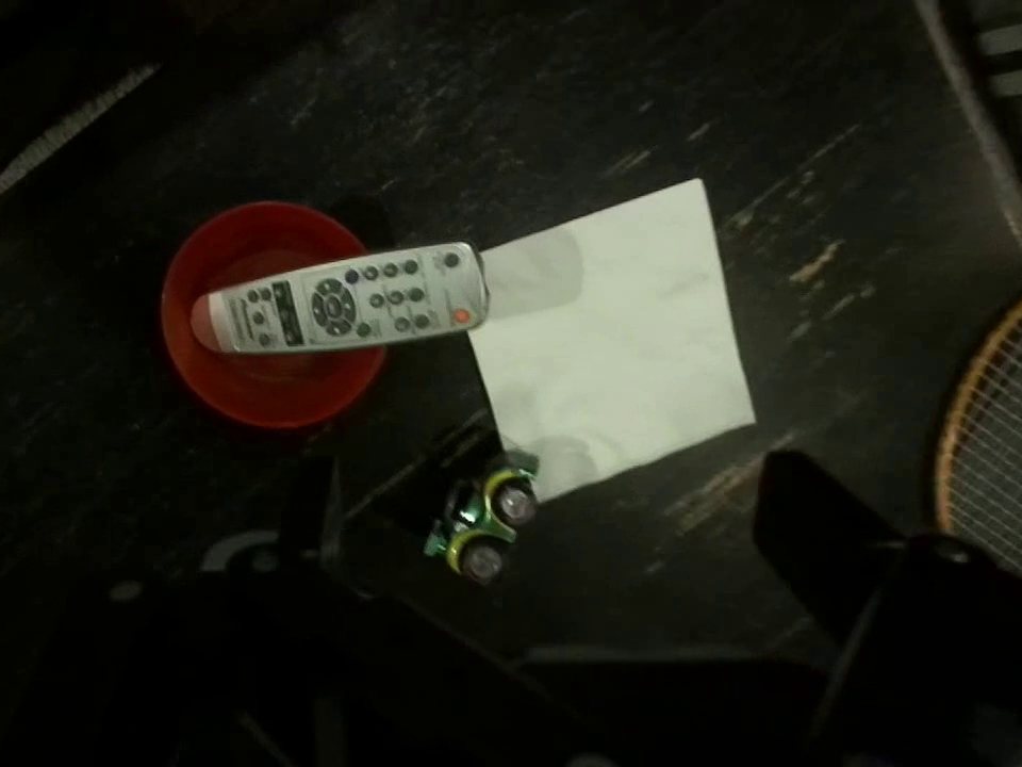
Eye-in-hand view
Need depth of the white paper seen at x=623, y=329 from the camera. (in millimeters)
496 mm

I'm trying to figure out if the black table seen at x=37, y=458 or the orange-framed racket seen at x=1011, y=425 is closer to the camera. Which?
the black table

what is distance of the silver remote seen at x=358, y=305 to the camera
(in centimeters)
40.4 cm

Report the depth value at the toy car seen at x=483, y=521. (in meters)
0.454 m

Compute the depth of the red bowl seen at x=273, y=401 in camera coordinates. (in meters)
0.445 m

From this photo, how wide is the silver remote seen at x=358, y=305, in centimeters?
4.6 cm

